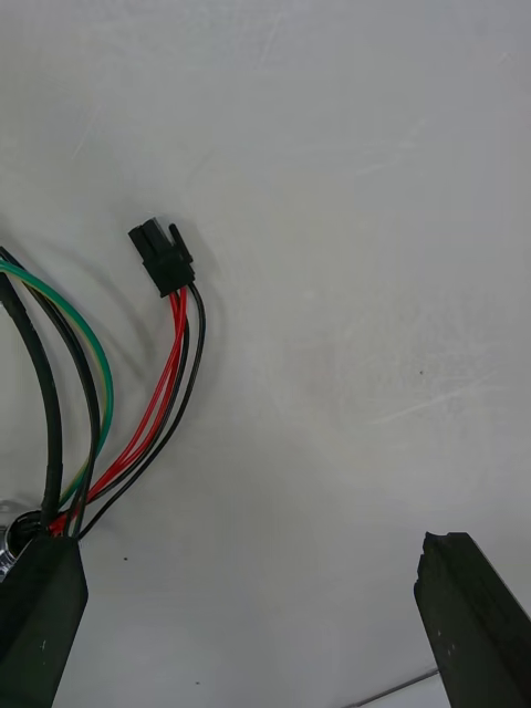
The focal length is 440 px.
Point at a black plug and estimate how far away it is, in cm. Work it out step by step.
Location: (163, 257)
Edges: (147, 220), (181, 288)
Size in the image = √((181 − 147)² + (288 − 220)²) = 76 px
True size ≈ 2.7 cm
Distance = focal length × true size ÷ size in the image = 440 × 2.7 ÷ 76 = 15.6 cm
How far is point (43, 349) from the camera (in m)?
0.174
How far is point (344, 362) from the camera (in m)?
0.195
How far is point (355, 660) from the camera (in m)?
0.275
